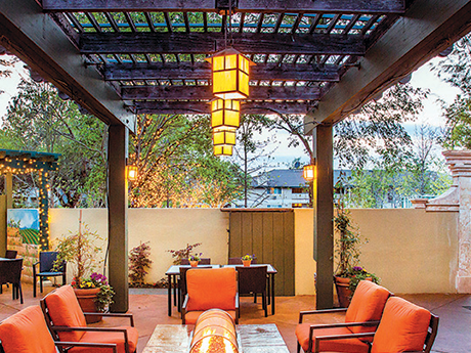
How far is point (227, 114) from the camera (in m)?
3.949
